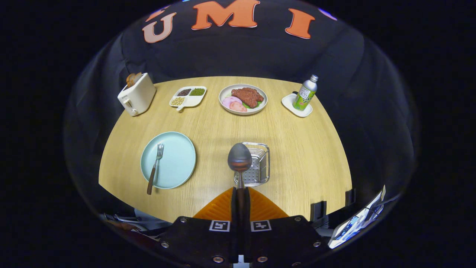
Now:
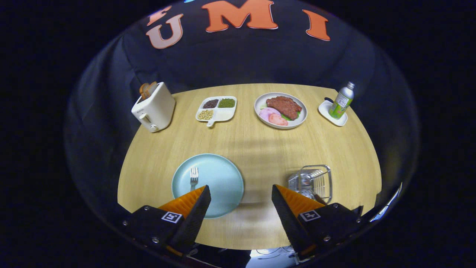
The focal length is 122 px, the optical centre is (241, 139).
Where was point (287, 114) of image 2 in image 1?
[248, 103]
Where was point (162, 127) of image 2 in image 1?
[141, 111]
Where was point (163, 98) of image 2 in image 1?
[144, 86]
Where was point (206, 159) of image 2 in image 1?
[170, 136]
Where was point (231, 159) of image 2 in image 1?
[191, 137]
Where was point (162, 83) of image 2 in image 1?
[146, 74]
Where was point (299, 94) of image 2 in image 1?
[267, 87]
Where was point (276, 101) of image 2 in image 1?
[240, 91]
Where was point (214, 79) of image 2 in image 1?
[193, 71]
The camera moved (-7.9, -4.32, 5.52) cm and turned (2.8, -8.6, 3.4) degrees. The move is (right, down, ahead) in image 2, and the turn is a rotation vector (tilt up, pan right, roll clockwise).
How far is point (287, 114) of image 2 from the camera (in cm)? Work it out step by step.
Match in image 1: (248, 103)
Lens distortion: too large to triangulate
Depth by eye ~ 40.9 cm
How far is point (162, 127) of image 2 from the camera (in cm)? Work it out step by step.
Match in image 1: (141, 111)
Lens distortion: too large to triangulate
Depth by eye ~ 43.5 cm
